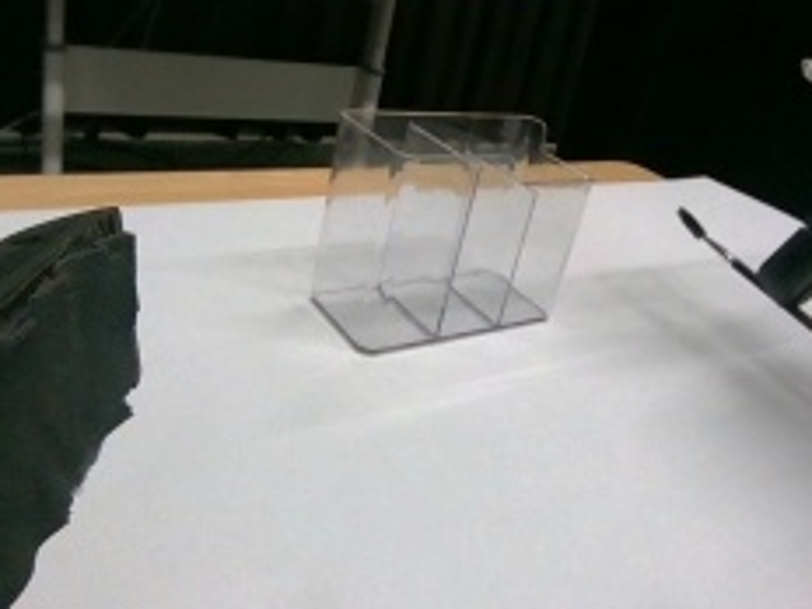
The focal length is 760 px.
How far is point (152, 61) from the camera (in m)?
1.709
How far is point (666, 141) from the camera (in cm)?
161.8
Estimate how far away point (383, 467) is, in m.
0.293
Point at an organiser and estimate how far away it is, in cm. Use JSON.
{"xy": [456, 204], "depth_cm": 35.0}
